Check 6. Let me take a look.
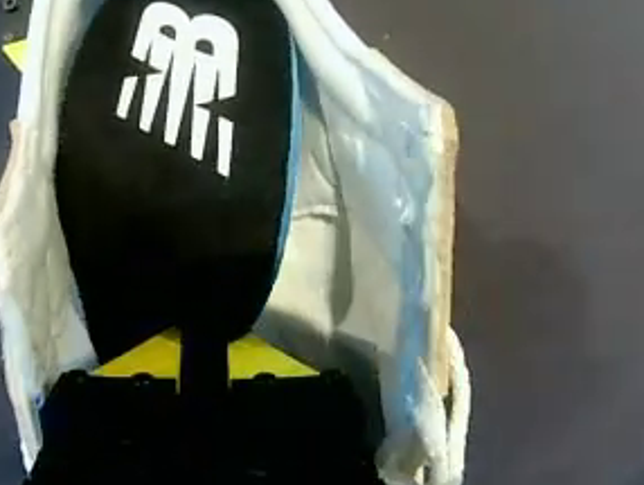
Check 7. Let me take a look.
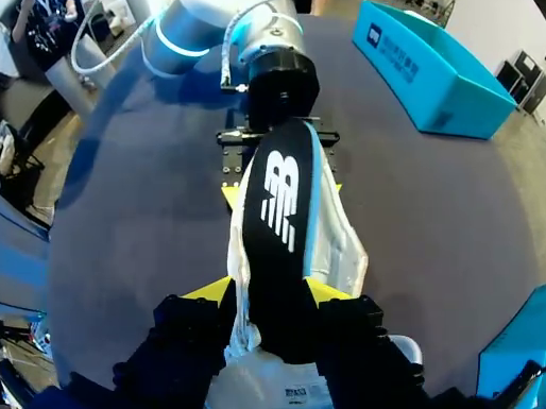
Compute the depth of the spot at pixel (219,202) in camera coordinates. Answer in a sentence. Measured from the camera, the spot at pixel (219,202) is 260 mm away.
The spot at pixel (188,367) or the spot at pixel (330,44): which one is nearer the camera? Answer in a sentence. Measured from the camera, the closer of the spot at pixel (188,367) and the spot at pixel (330,44) is the spot at pixel (188,367).
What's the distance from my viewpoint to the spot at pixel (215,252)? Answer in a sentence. From where the picture was taken, the spot at pixel (215,252) is about 235 mm away.
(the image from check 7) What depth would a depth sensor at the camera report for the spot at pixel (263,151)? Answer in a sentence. The scene depth at the spot at pixel (263,151) is 148 mm.
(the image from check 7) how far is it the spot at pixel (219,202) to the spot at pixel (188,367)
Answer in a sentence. A straight line from the spot at pixel (219,202) to the spot at pixel (188,367) would be 215 mm long.
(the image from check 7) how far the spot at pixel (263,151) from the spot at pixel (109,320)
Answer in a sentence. In the real scene, the spot at pixel (263,151) and the spot at pixel (109,320) are separated by 262 mm, point to point.
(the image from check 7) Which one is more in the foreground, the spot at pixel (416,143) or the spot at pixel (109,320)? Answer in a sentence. Depth-wise, of the spot at pixel (416,143) and the spot at pixel (109,320), the nearer is the spot at pixel (109,320).
